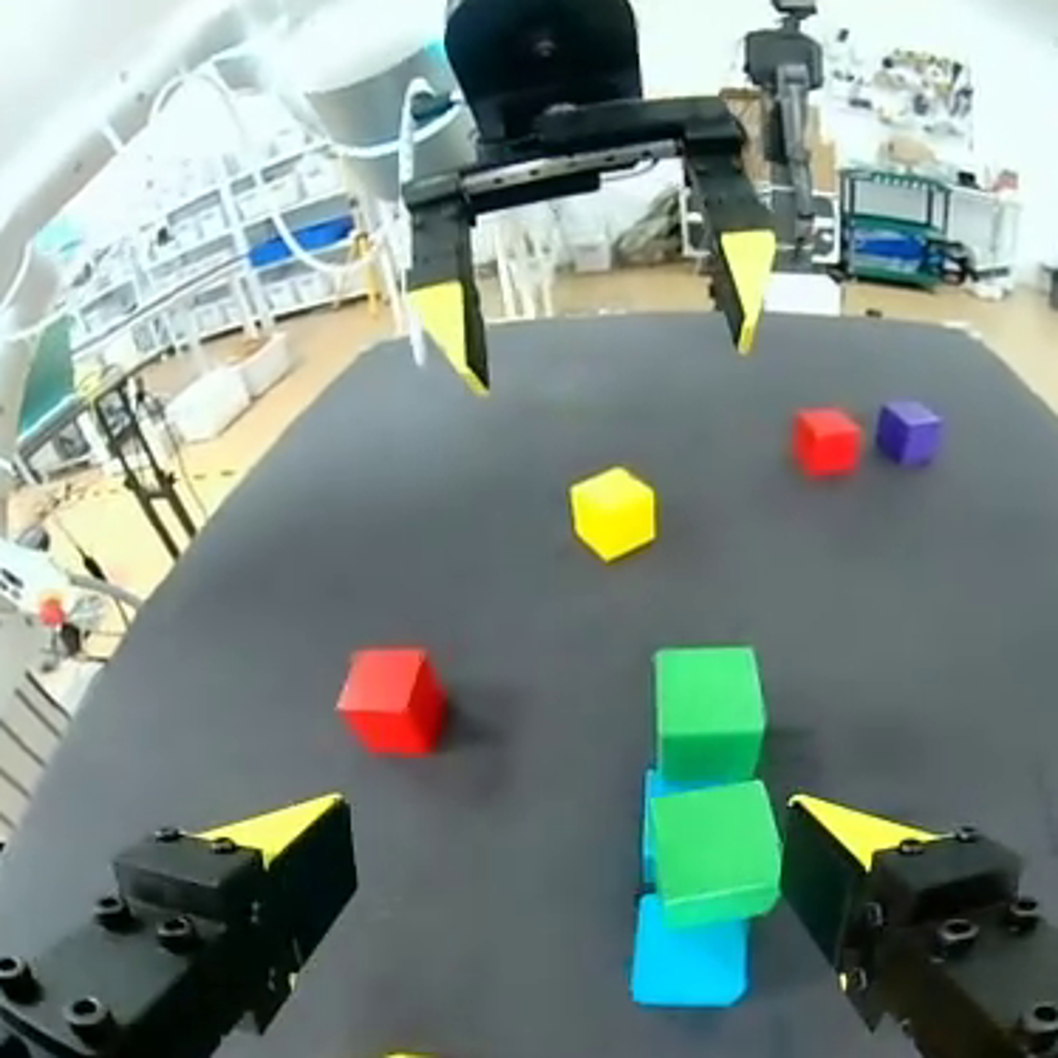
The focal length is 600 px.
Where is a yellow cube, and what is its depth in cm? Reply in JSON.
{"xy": [612, 504], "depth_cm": 28.6}
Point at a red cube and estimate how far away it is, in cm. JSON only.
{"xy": [391, 702], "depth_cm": 21.1}
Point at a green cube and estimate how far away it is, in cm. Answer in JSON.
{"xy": [714, 835], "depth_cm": 13.5}
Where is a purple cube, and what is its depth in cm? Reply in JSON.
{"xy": [906, 425], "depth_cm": 32.3}
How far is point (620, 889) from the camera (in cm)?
18.2
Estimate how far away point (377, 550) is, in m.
0.330
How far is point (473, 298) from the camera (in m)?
0.186
